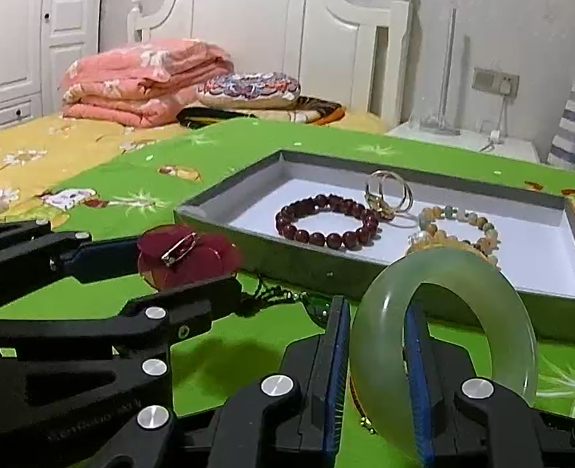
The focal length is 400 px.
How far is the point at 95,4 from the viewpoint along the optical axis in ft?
6.710

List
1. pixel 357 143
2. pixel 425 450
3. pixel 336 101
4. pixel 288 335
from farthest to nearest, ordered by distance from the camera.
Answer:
pixel 336 101
pixel 357 143
pixel 288 335
pixel 425 450

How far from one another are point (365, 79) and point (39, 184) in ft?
3.967

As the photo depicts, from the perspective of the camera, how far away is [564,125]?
96.1 centimetres

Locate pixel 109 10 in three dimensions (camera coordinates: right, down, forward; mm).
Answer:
(-1201, -1337, 2074)

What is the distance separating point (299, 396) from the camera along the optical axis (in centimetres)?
7.8

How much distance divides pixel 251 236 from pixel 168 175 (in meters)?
0.229

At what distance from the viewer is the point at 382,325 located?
0.355ft

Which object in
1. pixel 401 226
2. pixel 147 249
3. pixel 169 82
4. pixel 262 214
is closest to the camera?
pixel 147 249

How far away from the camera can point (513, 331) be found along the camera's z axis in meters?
0.113

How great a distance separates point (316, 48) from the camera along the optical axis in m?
1.517

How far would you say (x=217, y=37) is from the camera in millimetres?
1714

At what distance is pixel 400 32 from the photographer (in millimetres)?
1319

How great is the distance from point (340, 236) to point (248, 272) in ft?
0.238

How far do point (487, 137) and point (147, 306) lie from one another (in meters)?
1.390

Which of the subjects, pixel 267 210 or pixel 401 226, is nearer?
pixel 401 226

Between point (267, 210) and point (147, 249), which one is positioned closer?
point (147, 249)

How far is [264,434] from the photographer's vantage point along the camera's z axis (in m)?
0.067

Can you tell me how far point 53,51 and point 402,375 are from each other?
2.602 m

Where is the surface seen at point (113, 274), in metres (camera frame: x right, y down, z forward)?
(-0.082, 0.019, 0.176)

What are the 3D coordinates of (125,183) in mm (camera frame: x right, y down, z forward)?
(-183, -53, 422)

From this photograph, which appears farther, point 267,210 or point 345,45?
point 345,45

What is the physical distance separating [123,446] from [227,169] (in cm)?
40.3
